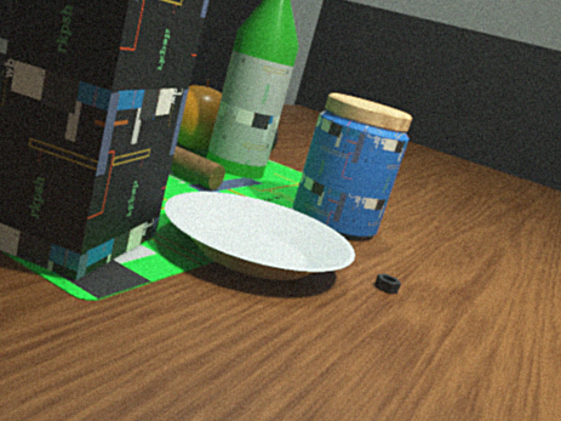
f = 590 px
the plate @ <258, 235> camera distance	46.8 centimetres
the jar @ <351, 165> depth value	51.5 centimetres
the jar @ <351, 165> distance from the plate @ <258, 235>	10.9 centimetres
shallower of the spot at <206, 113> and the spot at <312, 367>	the spot at <312, 367>
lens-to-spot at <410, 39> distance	138.1 centimetres
